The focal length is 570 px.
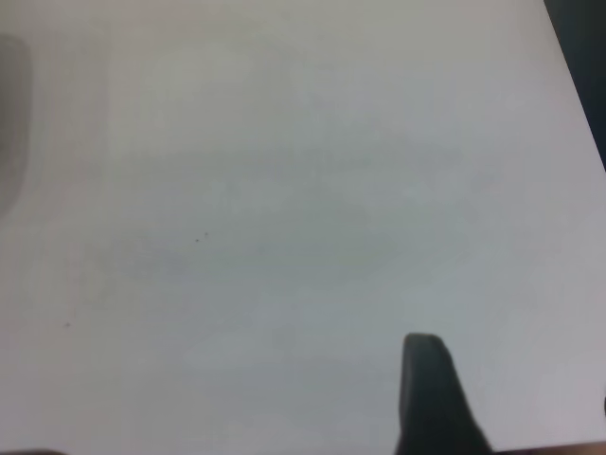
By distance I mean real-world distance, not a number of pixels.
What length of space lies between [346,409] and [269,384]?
0.185ft

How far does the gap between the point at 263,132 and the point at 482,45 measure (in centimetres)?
22.3

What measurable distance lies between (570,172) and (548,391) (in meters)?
0.186

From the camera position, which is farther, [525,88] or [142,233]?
[525,88]

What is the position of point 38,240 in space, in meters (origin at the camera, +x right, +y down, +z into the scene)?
(-0.202, 0.006, 0.453)

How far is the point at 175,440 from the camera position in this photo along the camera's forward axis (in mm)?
394

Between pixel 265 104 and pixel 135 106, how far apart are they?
0.113 meters

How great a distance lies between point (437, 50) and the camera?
1.760 feet

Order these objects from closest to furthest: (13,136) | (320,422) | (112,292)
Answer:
(320,422), (112,292), (13,136)

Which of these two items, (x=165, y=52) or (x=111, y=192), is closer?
(x=111, y=192)

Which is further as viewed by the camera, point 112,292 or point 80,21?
point 80,21

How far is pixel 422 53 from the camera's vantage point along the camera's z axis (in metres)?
0.535

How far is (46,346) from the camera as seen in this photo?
41.9 centimetres

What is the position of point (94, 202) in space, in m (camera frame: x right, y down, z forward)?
(-0.164, -0.024, 0.468)

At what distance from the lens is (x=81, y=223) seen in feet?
1.510

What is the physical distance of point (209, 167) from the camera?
482 millimetres

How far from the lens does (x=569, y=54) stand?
0.538 metres

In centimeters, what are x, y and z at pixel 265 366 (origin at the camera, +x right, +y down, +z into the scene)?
(-2.3, 9.6, 41.4)

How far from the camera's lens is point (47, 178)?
476 millimetres

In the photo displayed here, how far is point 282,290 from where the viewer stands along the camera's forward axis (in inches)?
17.25

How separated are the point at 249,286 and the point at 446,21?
0.321 m

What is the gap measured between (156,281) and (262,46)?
24.1 centimetres

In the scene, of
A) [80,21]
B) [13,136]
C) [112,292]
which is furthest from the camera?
[80,21]
